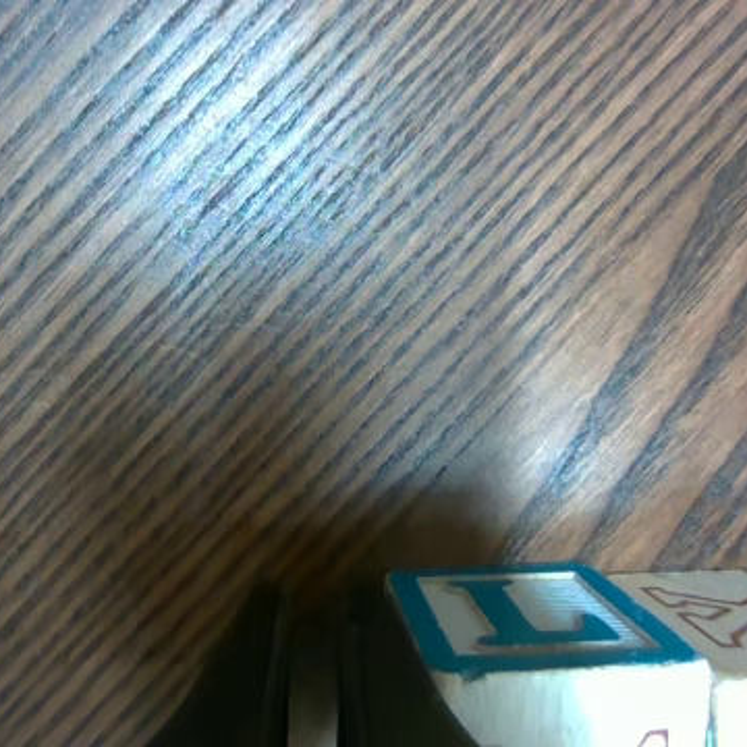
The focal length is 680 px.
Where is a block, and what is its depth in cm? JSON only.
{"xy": [563, 671], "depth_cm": 6.9}
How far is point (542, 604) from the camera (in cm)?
8.3
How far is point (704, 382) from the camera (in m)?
0.10
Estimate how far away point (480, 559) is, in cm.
9.8
